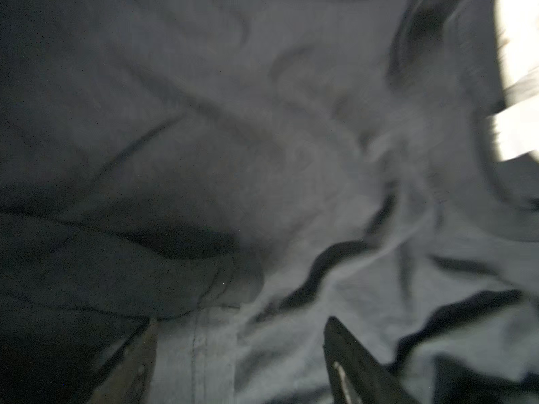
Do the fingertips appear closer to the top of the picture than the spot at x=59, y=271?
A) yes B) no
B
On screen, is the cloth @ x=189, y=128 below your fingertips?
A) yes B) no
B
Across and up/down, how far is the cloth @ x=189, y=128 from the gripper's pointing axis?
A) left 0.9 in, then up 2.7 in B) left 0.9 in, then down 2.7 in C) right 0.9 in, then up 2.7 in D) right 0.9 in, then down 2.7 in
A
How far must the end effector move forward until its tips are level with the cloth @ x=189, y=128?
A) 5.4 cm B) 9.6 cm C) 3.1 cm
A
